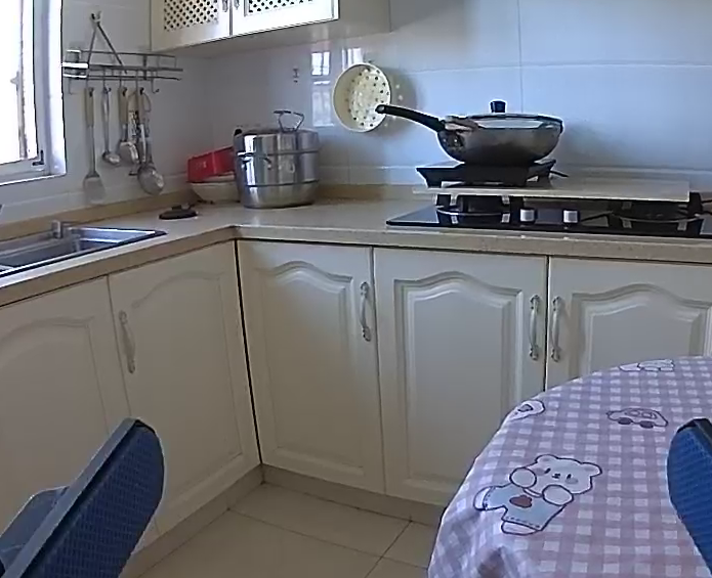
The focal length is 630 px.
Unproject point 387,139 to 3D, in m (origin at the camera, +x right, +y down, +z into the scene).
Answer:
(0.099, -0.480, 2.001)

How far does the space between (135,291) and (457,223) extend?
748 mm

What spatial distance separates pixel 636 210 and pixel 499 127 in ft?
1.294

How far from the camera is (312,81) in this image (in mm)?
2088

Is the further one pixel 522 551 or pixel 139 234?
pixel 139 234

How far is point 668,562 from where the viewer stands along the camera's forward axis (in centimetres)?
41.0

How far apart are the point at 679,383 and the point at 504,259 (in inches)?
24.83

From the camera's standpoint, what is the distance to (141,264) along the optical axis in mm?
1371

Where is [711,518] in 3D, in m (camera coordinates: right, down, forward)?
(0.060, 0.041, 0.092)

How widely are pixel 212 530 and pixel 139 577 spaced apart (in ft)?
0.865

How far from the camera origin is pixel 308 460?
1737 mm

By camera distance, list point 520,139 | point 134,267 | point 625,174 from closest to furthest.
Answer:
point 134,267
point 520,139
point 625,174

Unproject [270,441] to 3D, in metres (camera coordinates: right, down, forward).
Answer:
(-0.249, 0.440, 1.788)

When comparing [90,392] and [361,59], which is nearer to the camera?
[90,392]

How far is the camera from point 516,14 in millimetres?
1704

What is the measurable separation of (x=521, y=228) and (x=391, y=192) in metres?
0.755

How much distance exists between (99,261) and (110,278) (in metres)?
0.048

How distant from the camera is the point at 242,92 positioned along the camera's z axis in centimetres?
223.9

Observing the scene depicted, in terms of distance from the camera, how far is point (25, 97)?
1776 mm

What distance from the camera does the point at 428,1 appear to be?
1829mm

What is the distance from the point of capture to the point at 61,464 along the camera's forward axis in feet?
3.945

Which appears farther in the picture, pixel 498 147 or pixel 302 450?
pixel 302 450

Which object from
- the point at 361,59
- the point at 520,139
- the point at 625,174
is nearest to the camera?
the point at 520,139
